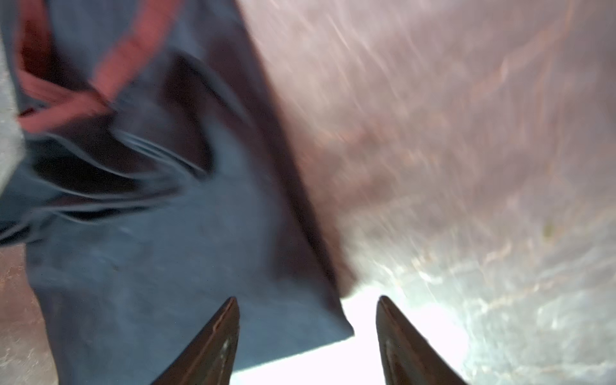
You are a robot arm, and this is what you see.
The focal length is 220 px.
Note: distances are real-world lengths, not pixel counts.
how far apart the point at column 250, row 110 and the point at column 207, row 218
The point at column 207, row 218 lies at a distance from the point at column 250, row 110 of about 7.3 cm.
Check whether the distance from the camera to the point at column 535, row 191 is below 30 cm.
yes
From where the camera is, is the point at column 60, row 289 the more distant one compared to the point at column 456, row 84?
yes
is the point at column 504, row 358 closer than 19 cm to the camera
yes
